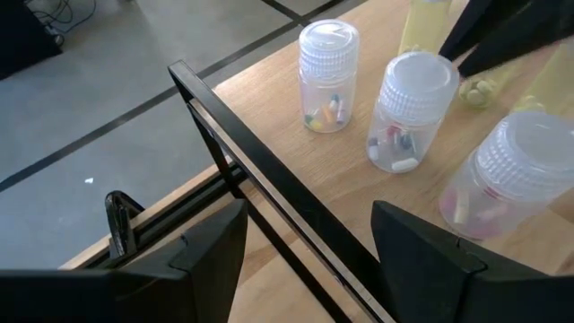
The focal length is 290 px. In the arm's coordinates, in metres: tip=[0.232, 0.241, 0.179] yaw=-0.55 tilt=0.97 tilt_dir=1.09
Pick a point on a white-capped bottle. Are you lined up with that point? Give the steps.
White-capped bottle: at (329, 36)
Spot straight below the gripper: (316, 230)
Offset right in the image ≈ 0.012 m
Offset up in the image ≈ 0.094 m
Image right, in the arm's axes = (cos(yaw), sin(yaw)) = (cos(-0.55), sin(-0.55)) = (0.853, -0.523)
Image up, in the arm's axes = (-sin(yaw), cos(yaw)) = (0.523, 0.853)
Move = offset right × image right + offset up × image up = 0.012 × (0.853, -0.523) + 0.094 × (0.523, 0.853) = (0.059, 0.074) m
New position = tip + move = (0.232, 0.241) + (0.059, 0.074) = (0.291, 0.315) m
Distance to move = √(0.059² + 0.074²) = 0.095 m
Lined up (within 0.02 m)? 0.095 ≥ 0.02, so no
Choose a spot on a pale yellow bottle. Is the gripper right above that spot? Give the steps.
Pale yellow bottle: at (427, 18)
Spot straight below the gripper: (316, 230)
Offset right in the image ≈ 0.078 m
Offset up in the image ≈ 0.133 m
Image right, in the arm's axes = (cos(yaw), sin(yaw)) = (cos(-0.55), sin(-0.55)) = (0.853, -0.523)
Image up, in the arm's axes = (-sin(yaw), cos(yaw)) = (0.523, 0.853)
Move = offset right × image right + offset up × image up = 0.078 × (0.853, -0.523) + 0.133 × (0.523, 0.853) = (0.136, 0.073) m
New position = tip + move = (0.232, 0.241) + (0.136, 0.073) = (0.368, 0.314) m
Distance to move = √(0.136² + 0.073²) = 0.154 m
Lined up (within 0.02 m)? 0.154 ≥ 0.02, so no
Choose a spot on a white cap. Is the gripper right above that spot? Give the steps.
White cap: at (525, 153)
Spot straight below the gripper: (316, 230)
Offset right in the image ≈ 0.080 m
Offset up in the image ≈ 0.017 m
Image right, in the arm's axes = (cos(yaw), sin(yaw)) = (cos(-0.55), sin(-0.55)) = (0.853, -0.523)
Image up, in the arm's axes = (-sin(yaw), cos(yaw)) = (0.523, 0.853)
Move = offset right × image right + offset up × image up = 0.080 × (0.853, -0.523) + 0.017 × (0.523, 0.853) = (0.077, -0.027) m
New position = tip + move = (0.232, 0.241) + (0.077, -0.027) = (0.309, 0.214) m
Distance to move = √(0.077² + (-0.027)²) = 0.082 m
Lined up (within 0.02 m)? 0.082 ≥ 0.02, so no
